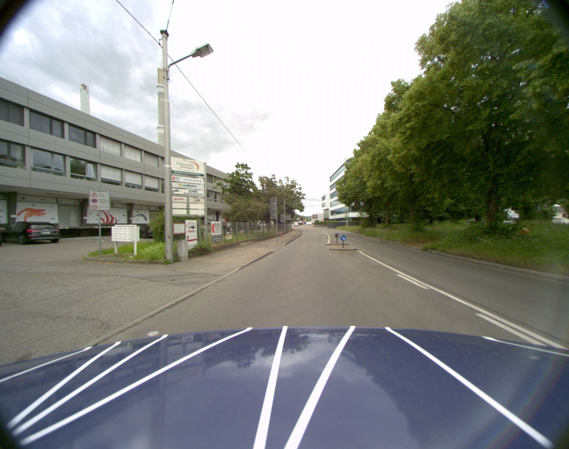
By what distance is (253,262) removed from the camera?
386 inches

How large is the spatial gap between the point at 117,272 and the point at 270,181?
2794cm

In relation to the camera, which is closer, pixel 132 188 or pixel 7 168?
pixel 7 168

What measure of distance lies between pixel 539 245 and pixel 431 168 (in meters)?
8.32

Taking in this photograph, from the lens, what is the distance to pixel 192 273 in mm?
7353

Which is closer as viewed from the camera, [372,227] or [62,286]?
[62,286]

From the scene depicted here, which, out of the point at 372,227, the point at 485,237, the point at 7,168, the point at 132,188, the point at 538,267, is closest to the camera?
the point at 538,267

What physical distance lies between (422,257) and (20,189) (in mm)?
30262

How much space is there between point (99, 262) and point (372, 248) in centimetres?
1581

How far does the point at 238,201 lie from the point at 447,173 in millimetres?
17466

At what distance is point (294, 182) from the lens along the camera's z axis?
180 ft

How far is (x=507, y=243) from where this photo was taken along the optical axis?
9457 mm

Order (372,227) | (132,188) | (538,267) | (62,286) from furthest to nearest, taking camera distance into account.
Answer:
(372,227)
(132,188)
(538,267)
(62,286)

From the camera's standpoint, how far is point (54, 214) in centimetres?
1988

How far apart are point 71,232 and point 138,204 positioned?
25.7 ft

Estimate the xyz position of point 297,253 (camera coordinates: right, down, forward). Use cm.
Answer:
(80, 187, 1388)

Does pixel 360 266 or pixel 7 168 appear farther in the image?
pixel 7 168

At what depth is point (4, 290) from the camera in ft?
17.1

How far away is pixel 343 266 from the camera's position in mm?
8680

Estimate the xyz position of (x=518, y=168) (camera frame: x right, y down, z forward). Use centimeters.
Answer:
(1067, -269, 915)

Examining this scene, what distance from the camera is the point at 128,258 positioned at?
8.62 m

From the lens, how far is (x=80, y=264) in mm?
8174

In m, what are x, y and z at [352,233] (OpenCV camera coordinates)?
(11.94, 1.24, 35.59)
